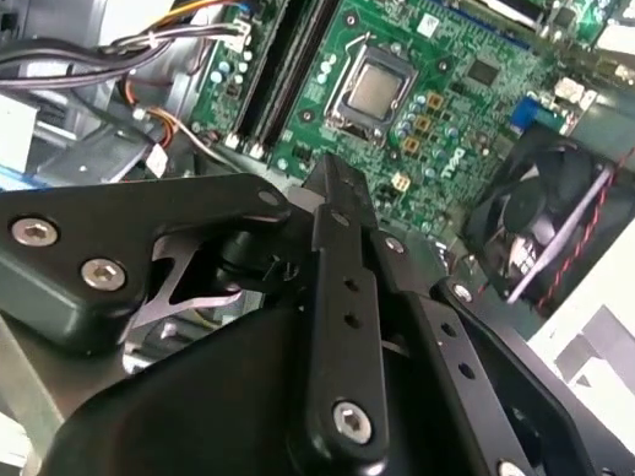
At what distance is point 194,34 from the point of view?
11.54 inches

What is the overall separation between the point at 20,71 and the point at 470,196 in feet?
1.084

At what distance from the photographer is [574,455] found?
89 mm

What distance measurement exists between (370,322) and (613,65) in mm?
291

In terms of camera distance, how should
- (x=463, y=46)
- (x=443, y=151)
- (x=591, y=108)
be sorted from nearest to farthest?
(x=591, y=108) < (x=463, y=46) < (x=443, y=151)

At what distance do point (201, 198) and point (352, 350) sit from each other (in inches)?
1.89

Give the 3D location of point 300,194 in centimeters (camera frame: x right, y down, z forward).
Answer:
(-0.5, -1.3, 13.9)

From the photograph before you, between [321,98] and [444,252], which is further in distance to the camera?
[444,252]

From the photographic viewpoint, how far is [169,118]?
353mm

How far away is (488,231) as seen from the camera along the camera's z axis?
12.92 inches

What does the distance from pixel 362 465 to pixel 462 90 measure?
34.1cm

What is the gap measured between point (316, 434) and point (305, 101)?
32.6 centimetres

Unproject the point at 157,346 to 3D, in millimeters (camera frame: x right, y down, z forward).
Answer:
(-96, 65, 290)

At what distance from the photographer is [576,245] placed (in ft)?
0.838

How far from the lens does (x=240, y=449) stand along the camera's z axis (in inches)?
2.52

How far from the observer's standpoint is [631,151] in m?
0.246

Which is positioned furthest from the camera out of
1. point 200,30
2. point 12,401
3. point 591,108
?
point 591,108

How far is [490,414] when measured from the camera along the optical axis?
81mm

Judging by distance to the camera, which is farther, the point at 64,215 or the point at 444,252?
the point at 444,252

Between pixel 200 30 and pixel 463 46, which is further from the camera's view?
pixel 463 46

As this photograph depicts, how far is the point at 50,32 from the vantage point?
0.352 m

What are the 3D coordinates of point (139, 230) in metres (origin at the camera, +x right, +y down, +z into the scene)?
(-0.032, -0.001, 0.087)

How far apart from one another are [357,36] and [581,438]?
308 millimetres
